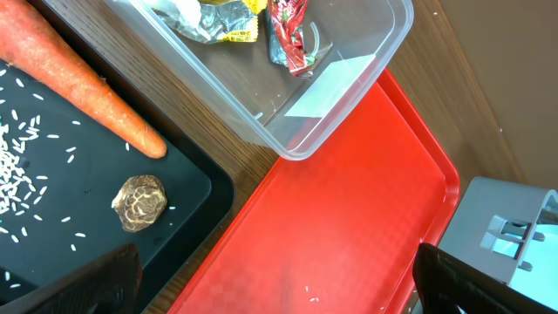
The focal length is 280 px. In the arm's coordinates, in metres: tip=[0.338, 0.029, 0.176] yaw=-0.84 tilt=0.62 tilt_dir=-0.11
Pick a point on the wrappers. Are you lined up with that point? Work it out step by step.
Wrappers: pixel (292, 39)
Where the gripper would land if it went straight down: (183, 183)
Offset right in the image ~ 0.105 m
Offset up in the image ~ 0.142 m
Image right, in the arm's axes = (cos(yaw), sin(yaw)) = (cos(-0.84), sin(-0.84)) = (0.667, -0.745)
Image up, in the arm's axes = (-sin(yaw), cos(yaw)) = (0.745, 0.667)
Move = offset right * image right + offset up * image up = 0.105 * (0.667, -0.745) + 0.142 * (0.745, 0.667) = (0.176, 0.016) m
Target = tip + move = (0.338, 0.029) + (0.176, 0.016) = (0.514, 0.045) m
Length of the move = sqrt(0.176**2 + 0.016**2) = 0.177 m
Lined up (within 0.02 m)? 0.177 >= 0.02, so no
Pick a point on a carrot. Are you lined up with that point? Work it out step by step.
Carrot: pixel (83, 92)
Where the gripper would land if it went straight down: (183, 183)
Offset right in the image ~ -0.072 m
Offset up in the image ~ 0.073 m
Image right, in the arm's axes = (cos(yaw), sin(yaw)) = (cos(-0.84), sin(-0.84)) = (0.667, -0.745)
Image up, in the arm's axes = (-sin(yaw), cos(yaw)) = (0.745, 0.667)
Move = offset right * image right + offset up * image up = -0.072 * (0.667, -0.745) + 0.073 * (0.745, 0.667) = (0.006, 0.102) m
Target = tip + move = (0.338, 0.029) + (0.006, 0.102) = (0.344, 0.131) m
Length of the move = sqrt(0.006**2 + 0.102**2) = 0.102 m
Lined up (within 0.02 m)? 0.102 >= 0.02, so no
